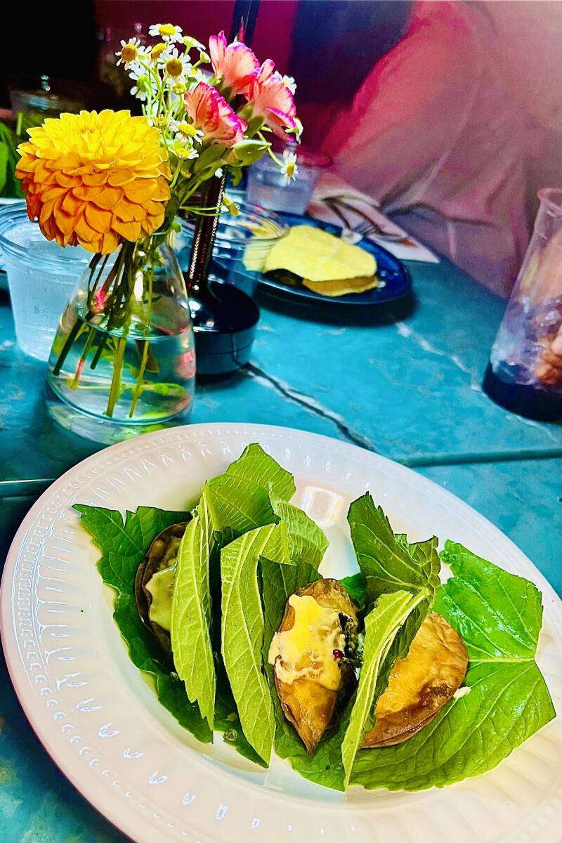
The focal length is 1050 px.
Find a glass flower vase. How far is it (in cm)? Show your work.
Location: (125, 345)
Opposite edges: (100, 440), (152, 236)
Size in pixels = √((152 - 100)² + (440 - 236)²) = 211 px
Actual size ≈ 14.4 cm
Distance = focal length · actual size / size in pixels = 1050 · 14.4 / 211 = 71.7 cm
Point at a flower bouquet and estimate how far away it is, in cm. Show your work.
Location: (142, 212)
Opposite edges: (88, 412), (195, 41)
Size in pixels = √((195 - 88)² + (412 - 41)²) = 386 px
Actual size ≈ 23.4 cm
Distance = focal length · actual size / size in pixels = 1050 · 23.4 / 386 = 63.7 cm
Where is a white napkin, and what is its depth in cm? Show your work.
Location: (370, 211)
Opposite edges: (316, 186), (438, 262)
Size in pixels = √((438 - 316)² + (262 - 186)²) = 144 px
Actual size ≈ 16.2 cm
Distance = focal length · actual size / size in pixels = 1050 · 16.2 / 144 = 118.1 cm
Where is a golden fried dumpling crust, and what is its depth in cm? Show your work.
Location: (312, 657)
Opposite edges: (307, 749), (322, 579)
Size in pixels = √((322 - 307)² + (749 - 579)²) = 171 px
Actual size ≈ 9.3 cm
Distance = focal length · actual size / size in pixels = 1050 · 9.3 / 171 = 57.1 cm
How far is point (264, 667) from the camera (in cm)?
57.3
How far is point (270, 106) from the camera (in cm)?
63.9
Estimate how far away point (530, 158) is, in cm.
116.7
